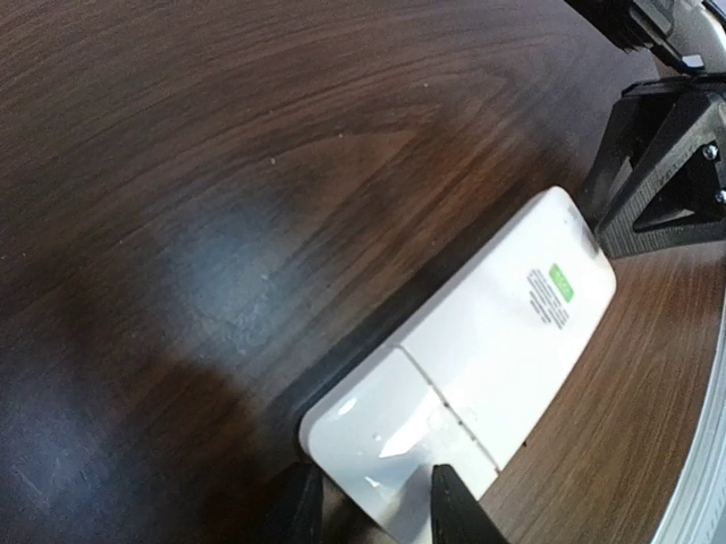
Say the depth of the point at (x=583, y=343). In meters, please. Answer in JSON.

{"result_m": 0.130}

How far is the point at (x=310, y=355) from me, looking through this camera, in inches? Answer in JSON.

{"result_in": 4.2}

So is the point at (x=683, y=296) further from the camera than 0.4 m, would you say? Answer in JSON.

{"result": false}

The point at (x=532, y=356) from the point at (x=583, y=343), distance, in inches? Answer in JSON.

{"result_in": 1.2}

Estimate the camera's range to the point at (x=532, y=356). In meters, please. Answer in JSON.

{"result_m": 0.117}

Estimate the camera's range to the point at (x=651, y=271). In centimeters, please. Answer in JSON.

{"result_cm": 19.7}

